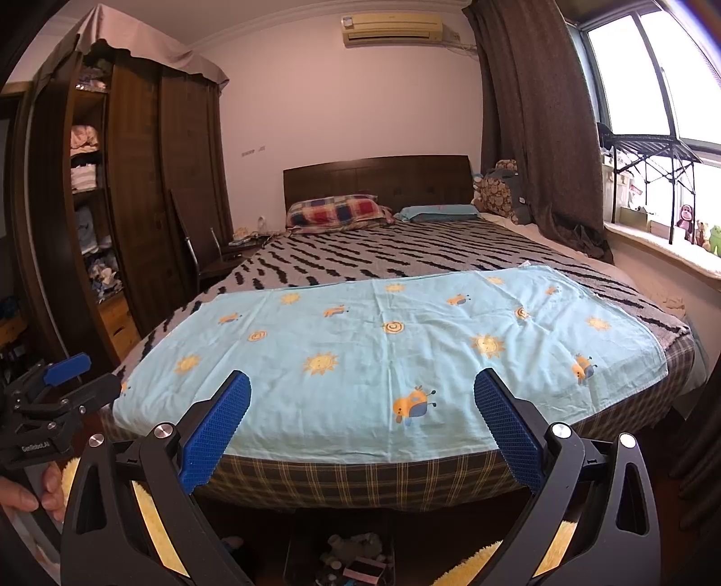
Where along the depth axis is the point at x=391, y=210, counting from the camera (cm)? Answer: approximately 204 cm
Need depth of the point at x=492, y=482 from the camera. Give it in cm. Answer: approximately 31 cm
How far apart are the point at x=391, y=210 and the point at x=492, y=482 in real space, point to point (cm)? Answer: approximately 196 cm
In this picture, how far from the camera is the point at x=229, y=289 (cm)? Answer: approximately 91 cm
